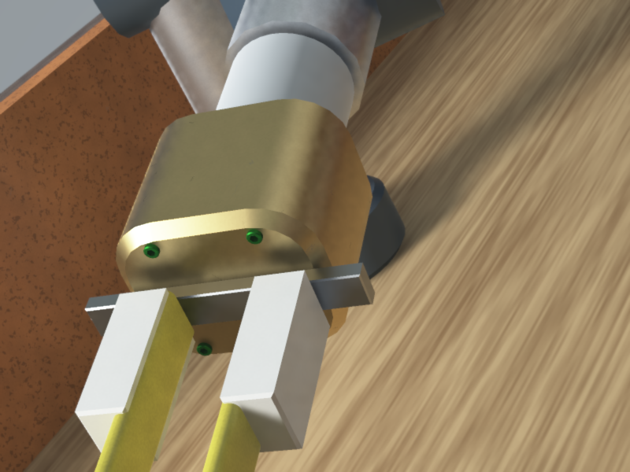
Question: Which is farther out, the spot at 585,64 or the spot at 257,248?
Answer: the spot at 585,64

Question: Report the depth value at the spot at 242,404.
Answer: around 396 millimeters

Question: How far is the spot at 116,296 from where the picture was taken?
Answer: around 455 millimeters

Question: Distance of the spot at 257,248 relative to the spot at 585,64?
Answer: around 507 millimeters

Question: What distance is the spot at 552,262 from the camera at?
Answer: around 688 millimeters

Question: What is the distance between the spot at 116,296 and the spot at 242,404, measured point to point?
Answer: around 78 millimeters

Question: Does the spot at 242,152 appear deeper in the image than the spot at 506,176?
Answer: no

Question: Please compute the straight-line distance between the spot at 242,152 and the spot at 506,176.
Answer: around 371 millimeters

